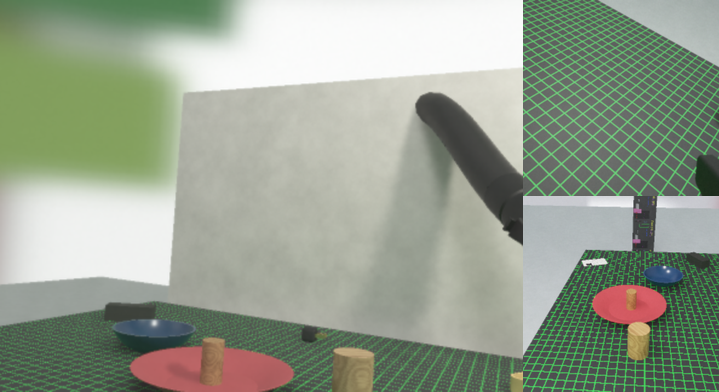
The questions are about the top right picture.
How far into the scene is the point at (673, 0), counting from the camera? Answer: The camera is separated from the point at (673, 0) by 2177 mm.
Where along the depth axis is the point at (557, 10), counting from the camera? Answer: The camera is separated from the point at (557, 10) by 501 mm.
please estimate depth for the point at (544, 98) Answer: Looking through the camera, the point at (544, 98) is about 327 mm away.
If I'm looking through this camera, how far away is the point at (683, 171)? Answer: The range from the camera to the point at (683, 171) is 291 mm.
How far back from the lens is the point at (581, 132)? Answer: The distance from the camera to the point at (581, 132) is 302 mm.
How far back from the lens is the point at (549, 162)? Answer: The point at (549, 162) is at a depth of 265 mm.
how far away is the point at (548, 190) from the camera in this shot Answer: The point at (548, 190) sits 244 mm from the camera.
I'm wondering how far the point at (557, 10) is from the point at (548, 190). Answer: The point at (548, 190) and the point at (557, 10) are 393 mm apart.
